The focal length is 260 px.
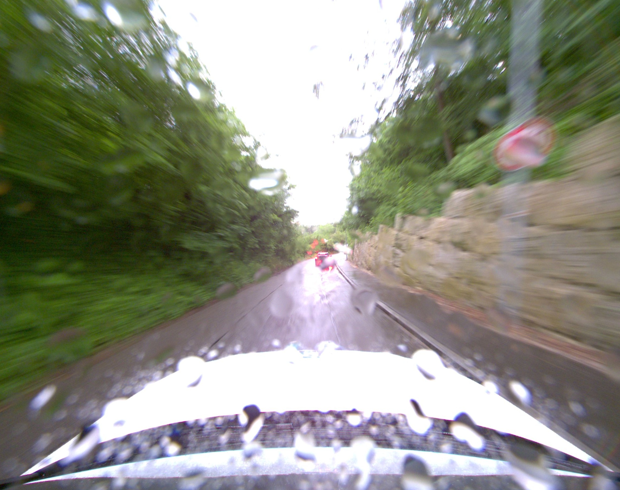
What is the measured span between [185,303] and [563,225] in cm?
754

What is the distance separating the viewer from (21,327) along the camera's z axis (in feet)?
10.9

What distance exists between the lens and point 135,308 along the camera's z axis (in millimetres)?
4835

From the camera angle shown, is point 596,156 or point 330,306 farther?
point 330,306

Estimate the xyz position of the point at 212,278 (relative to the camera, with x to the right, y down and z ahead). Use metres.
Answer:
(-3.10, 1.06, 8.26)

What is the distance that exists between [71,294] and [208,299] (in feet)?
12.3

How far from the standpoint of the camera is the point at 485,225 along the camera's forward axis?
5560 millimetres

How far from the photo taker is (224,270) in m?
9.47

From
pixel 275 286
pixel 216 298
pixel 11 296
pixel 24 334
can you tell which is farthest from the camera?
pixel 275 286

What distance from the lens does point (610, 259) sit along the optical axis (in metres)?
3.20

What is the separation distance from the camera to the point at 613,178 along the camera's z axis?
129 inches

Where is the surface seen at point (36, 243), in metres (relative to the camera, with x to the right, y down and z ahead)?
(-4.75, -0.03, 4.51)

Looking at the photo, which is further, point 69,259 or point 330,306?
point 330,306

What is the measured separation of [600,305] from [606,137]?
1.98 meters

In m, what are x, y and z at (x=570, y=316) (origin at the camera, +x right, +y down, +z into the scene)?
(3.54, 0.96, 3.57)

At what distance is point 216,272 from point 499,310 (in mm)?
8568

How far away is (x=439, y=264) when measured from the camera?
24.1ft

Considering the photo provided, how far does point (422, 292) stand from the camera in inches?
315

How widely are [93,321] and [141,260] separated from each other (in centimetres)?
297

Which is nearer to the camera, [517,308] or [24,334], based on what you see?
[24,334]

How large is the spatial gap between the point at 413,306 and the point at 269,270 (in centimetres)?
1211

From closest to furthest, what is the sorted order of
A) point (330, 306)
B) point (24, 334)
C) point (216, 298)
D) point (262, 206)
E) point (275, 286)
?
point (24, 334), point (330, 306), point (216, 298), point (275, 286), point (262, 206)

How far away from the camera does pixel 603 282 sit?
10.6ft
